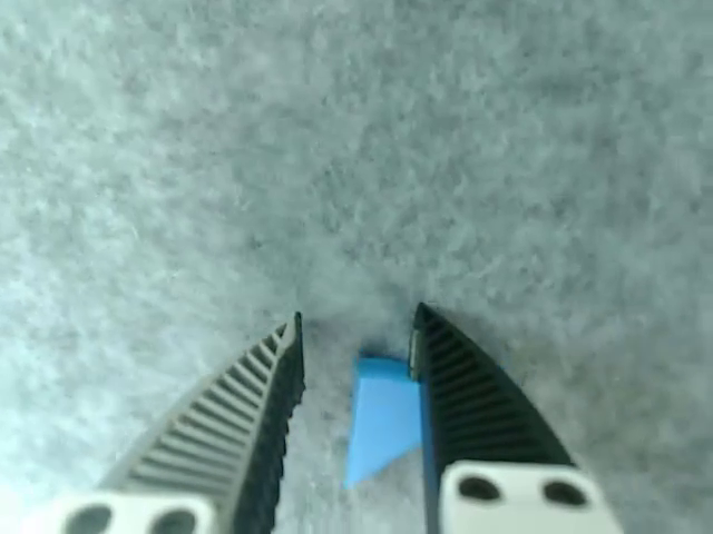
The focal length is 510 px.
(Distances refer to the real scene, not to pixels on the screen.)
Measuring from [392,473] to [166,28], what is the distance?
0.399ft

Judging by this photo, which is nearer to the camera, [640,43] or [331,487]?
[640,43]

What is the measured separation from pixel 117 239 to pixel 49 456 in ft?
0.231

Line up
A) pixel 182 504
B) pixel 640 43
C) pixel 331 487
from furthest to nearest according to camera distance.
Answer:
1. pixel 331 487
2. pixel 640 43
3. pixel 182 504

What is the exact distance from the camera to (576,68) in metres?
0.104

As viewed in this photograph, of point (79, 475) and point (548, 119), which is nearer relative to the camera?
point (548, 119)

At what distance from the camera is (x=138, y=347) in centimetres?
13.0

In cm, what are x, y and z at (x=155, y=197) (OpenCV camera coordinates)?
(-4.3, -1.5, 11.7)

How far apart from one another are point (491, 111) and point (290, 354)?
67 mm

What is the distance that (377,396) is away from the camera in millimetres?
118

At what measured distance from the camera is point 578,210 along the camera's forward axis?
0.114 m

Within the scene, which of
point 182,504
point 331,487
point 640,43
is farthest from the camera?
point 331,487

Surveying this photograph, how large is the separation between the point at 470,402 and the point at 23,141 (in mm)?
110

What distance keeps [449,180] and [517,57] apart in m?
0.028

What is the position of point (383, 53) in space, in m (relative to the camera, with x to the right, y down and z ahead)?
(0.008, -0.043, 0.105)

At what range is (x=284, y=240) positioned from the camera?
12.0cm

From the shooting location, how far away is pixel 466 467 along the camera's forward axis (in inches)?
3.01

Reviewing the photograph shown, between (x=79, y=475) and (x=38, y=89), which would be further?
(x=79, y=475)

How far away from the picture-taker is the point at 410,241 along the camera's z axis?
0.389 ft

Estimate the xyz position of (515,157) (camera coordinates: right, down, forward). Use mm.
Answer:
(37, -23, 111)

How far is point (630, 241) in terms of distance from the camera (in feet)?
0.383

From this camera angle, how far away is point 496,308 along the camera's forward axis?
0.124 m
